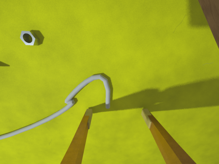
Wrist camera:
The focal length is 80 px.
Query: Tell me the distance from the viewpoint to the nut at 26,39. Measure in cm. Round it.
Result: 9 centimeters
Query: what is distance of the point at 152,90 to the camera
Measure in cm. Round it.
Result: 12 centimeters
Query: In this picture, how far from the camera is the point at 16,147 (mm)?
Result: 153 millimeters
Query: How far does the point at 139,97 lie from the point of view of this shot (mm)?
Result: 126 millimeters
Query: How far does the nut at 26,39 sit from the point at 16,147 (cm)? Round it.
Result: 19 centimeters
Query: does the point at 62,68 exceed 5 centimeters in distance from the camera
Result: yes
